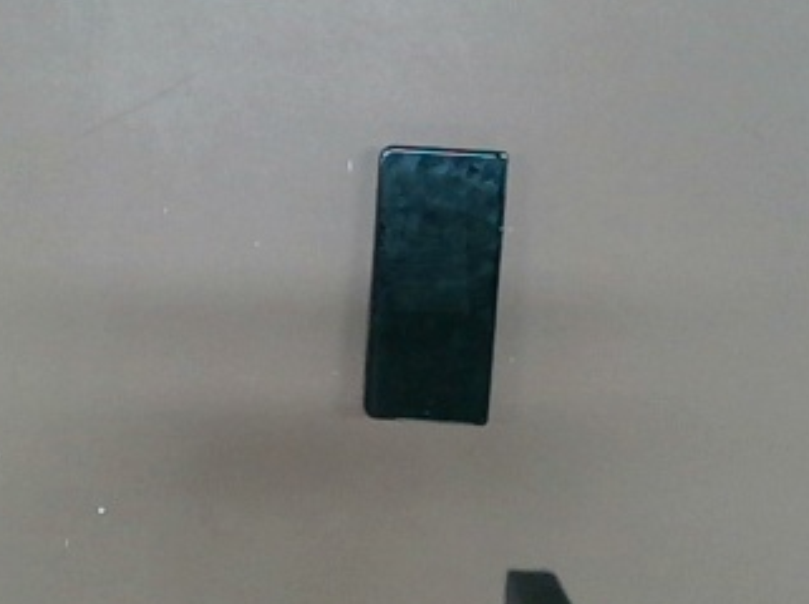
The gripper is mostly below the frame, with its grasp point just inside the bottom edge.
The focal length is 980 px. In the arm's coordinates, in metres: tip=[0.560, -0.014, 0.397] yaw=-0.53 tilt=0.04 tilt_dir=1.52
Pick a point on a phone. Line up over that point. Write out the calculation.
Phone: pixel (439, 207)
Where the gripper would land: (278, 285)
Error right in the picture ≈ 0.091 m
Error up in the picture ≈ 0.044 m
Picture right, in the arm's axes = (cos(yaw), sin(yaw)) = (cos(-0.53), sin(-0.53)) = (0.863, -0.506)
Picture up, in the arm's axes = (-sin(yaw), cos(yaw)) = (0.506, 0.863)
Move = error right · picture right + error up · picture up = 0.091 · (0.863, -0.506) + 0.044 · (0.506, 0.863) = (0.101, -0.008) m
Target = tip + move = (0.560, -0.014) + (0.101, -0.008) = (0.661, -0.022) m
Distance to move = √(0.101² + (-0.008)²) = 0.101 m
Lined up already (within 0.02 m)? 0.101 ≥ 0.02, so no
